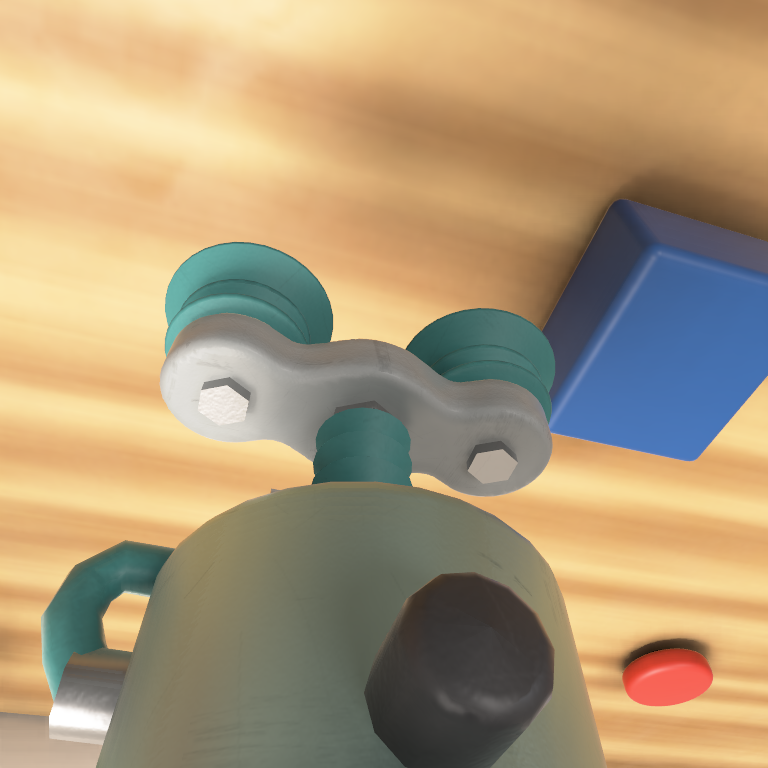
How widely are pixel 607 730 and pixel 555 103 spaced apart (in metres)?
0.415

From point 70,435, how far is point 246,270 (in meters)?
0.170

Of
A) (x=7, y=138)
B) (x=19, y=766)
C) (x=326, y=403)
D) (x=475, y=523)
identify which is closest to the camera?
(x=475, y=523)

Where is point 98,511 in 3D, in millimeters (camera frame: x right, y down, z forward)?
(-123, 55, 282)

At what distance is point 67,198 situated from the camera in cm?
19.4

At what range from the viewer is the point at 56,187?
19.2 cm

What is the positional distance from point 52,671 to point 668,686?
0.378 meters

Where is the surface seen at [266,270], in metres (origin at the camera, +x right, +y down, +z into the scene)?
(-0.022, -0.021, 0.120)

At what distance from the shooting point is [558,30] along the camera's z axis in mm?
170

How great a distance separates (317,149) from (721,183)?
122mm

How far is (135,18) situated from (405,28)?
6.8 centimetres

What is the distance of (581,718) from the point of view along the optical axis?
0.198 feet

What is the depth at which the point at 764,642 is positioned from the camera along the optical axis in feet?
1.219

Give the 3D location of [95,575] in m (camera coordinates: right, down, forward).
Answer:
(-0.033, 0.022, 0.076)

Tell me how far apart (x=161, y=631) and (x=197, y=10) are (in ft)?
0.516

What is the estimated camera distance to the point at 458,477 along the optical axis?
0.397 ft

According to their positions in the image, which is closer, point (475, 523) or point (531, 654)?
point (531, 654)

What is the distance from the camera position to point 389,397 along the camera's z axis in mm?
110

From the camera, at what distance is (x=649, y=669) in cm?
35.5

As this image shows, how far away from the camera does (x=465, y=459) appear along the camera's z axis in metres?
0.118

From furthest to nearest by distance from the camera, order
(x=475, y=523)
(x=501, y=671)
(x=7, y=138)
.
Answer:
1. (x=7, y=138)
2. (x=475, y=523)
3. (x=501, y=671)

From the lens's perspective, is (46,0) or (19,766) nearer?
(46,0)

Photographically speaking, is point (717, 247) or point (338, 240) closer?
point (717, 247)
